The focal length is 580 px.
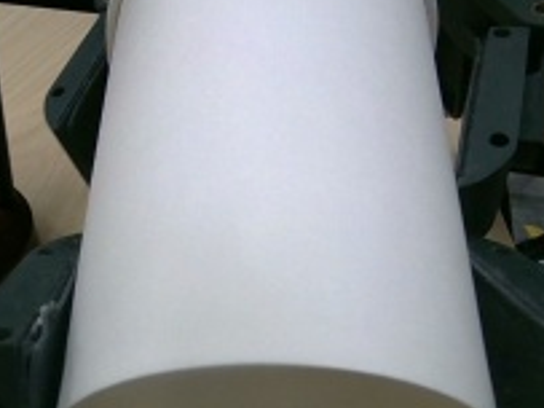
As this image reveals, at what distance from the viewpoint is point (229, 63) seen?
2.84 inches

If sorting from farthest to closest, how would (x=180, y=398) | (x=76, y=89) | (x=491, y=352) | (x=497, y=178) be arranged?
(x=76, y=89)
(x=497, y=178)
(x=491, y=352)
(x=180, y=398)

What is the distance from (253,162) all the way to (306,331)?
0.020 m

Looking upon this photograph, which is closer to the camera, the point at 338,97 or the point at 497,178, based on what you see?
the point at 338,97

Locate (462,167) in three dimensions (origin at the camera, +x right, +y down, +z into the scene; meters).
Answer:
(0.031, -0.006, 0.101)

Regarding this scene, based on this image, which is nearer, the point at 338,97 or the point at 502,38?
the point at 338,97

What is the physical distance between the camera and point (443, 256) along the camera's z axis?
0.068 metres

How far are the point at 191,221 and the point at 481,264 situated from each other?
0.044m

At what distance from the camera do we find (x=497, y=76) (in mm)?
110

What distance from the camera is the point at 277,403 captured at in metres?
0.061

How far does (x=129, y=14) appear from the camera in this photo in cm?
9.0

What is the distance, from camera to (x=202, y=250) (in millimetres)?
60

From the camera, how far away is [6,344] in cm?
6.1

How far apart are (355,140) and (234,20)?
0.075 ft

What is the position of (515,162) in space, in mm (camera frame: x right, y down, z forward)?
(44, -7, 112)

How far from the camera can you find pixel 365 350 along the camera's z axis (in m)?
0.056

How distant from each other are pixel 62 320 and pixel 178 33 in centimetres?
4.1

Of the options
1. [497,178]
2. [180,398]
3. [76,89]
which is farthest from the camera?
[76,89]

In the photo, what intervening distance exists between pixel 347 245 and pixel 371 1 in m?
0.039

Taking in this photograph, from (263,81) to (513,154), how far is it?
0.052 metres

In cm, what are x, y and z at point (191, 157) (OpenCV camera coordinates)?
(-0.9, -0.5, 6.6)

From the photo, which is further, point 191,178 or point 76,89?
point 76,89

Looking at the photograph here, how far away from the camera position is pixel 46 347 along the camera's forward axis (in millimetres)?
68
